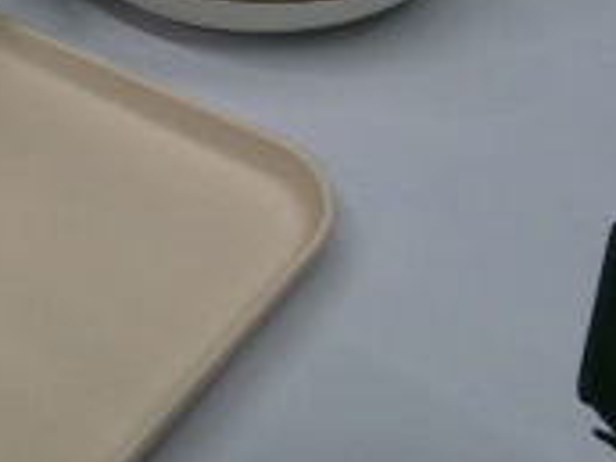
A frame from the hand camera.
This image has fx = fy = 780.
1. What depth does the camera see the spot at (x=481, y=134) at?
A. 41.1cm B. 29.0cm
B
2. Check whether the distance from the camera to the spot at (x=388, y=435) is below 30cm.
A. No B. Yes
B
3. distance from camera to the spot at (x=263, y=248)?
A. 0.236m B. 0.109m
A
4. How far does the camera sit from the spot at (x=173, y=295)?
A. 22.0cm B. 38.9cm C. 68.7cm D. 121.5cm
A
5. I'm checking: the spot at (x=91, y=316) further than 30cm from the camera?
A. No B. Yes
A
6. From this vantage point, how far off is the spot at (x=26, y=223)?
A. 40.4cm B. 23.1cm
B
